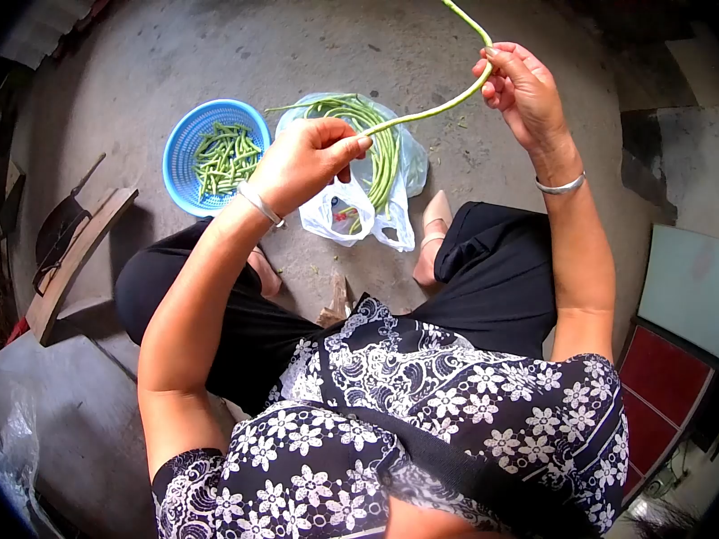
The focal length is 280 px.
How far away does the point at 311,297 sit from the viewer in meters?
0.71

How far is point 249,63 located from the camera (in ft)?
1.75

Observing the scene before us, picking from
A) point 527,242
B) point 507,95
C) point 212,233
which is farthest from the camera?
point 527,242

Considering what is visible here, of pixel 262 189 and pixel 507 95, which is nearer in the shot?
pixel 262 189

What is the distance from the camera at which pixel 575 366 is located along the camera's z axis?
18.5 cm

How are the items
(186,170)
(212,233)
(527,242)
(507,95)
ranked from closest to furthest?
(212,233)
(507,95)
(527,242)
(186,170)

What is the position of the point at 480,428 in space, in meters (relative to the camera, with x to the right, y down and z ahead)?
(0.088, 0.116, 0.162)

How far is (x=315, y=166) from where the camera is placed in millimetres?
198

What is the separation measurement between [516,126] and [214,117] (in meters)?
0.64

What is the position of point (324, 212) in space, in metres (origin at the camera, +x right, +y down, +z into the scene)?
(-0.062, -0.100, 0.478)

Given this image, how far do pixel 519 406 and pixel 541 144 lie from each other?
0.23 metres

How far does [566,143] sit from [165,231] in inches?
33.60

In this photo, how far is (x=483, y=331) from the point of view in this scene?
0.35m

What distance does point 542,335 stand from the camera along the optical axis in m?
0.33

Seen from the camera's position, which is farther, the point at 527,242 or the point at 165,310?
the point at 527,242

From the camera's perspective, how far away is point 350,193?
1.630 feet

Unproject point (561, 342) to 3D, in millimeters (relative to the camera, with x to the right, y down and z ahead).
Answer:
(229, 84, 244)

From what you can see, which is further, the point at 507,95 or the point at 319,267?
the point at 319,267

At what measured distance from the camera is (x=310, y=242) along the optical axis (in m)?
0.68

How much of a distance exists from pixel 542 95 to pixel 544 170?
0.08 meters

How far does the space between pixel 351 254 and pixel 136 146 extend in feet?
2.34

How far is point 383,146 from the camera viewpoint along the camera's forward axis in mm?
587

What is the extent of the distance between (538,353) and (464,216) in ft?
1.05
